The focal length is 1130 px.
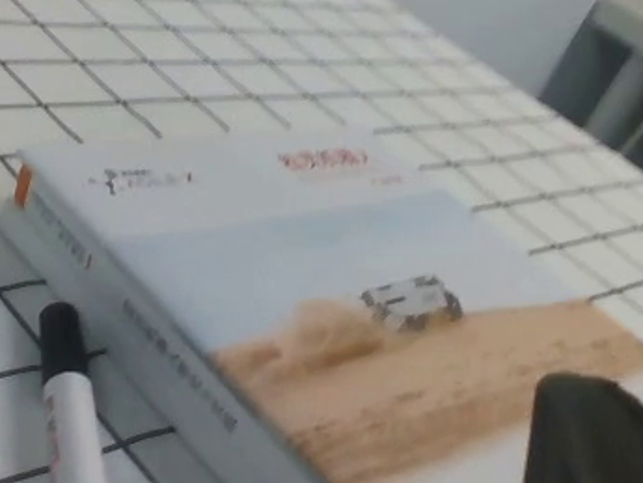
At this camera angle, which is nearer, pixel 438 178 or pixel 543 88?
pixel 438 178

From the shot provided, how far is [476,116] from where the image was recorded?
2.433 ft

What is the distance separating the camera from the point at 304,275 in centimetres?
41.7

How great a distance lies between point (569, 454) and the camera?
0.094 meters

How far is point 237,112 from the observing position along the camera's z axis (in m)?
0.600

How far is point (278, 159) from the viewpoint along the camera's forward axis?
1.605ft

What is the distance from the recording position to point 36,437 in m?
0.341

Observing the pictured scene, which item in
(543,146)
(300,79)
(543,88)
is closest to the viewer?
(300,79)

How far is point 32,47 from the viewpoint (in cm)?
56.2

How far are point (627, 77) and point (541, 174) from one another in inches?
27.05

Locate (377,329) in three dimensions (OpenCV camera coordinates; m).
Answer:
(0.020, 0.031, 0.407)

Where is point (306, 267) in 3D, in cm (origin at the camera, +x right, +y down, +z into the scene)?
(-0.6, 1.0, 42.3)

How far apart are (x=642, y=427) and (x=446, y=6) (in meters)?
1.040

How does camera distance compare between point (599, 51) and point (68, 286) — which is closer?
point (68, 286)

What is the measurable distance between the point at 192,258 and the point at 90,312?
0.134 ft

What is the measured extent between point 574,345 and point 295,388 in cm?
14.7

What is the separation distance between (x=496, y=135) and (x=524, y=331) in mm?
297

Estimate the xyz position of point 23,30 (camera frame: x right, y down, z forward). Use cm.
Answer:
(-15.4, -11.0, 57.4)

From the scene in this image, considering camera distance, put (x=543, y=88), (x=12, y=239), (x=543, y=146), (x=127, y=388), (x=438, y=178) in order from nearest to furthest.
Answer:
(x=127, y=388) → (x=12, y=239) → (x=438, y=178) → (x=543, y=146) → (x=543, y=88)

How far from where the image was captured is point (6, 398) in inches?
13.77

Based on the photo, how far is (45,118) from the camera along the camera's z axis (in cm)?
50.9

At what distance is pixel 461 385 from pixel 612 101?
3.353 ft

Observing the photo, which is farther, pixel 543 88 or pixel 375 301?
pixel 543 88
